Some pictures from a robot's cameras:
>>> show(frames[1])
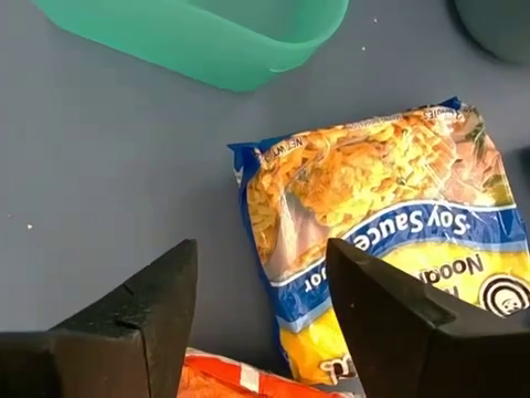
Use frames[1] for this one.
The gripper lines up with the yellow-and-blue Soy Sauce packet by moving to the right.
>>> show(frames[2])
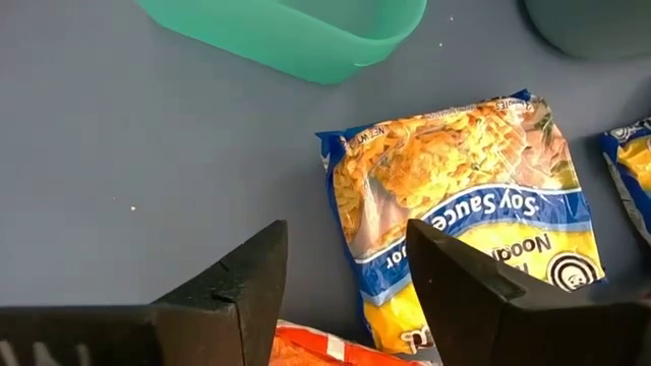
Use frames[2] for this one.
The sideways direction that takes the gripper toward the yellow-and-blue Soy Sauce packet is right.
